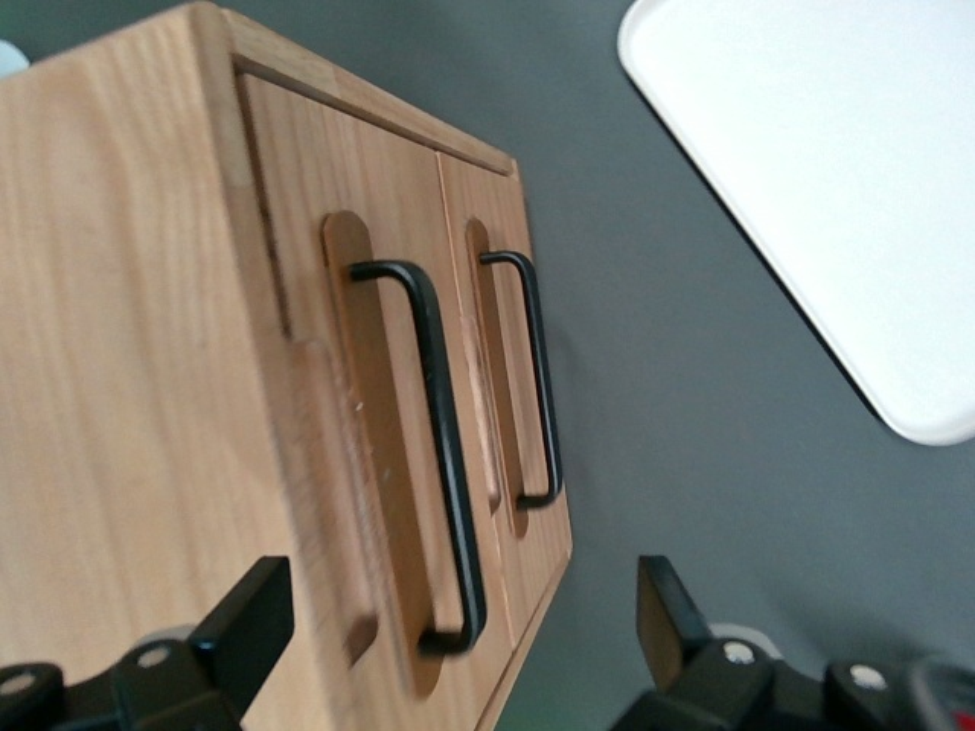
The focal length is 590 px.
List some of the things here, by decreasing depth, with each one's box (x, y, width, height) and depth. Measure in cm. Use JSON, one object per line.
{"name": "white tray", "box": [619, 0, 356, 445], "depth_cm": 39.9}
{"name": "wooden cabinet", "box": [0, 3, 571, 728], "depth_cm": 18.1}

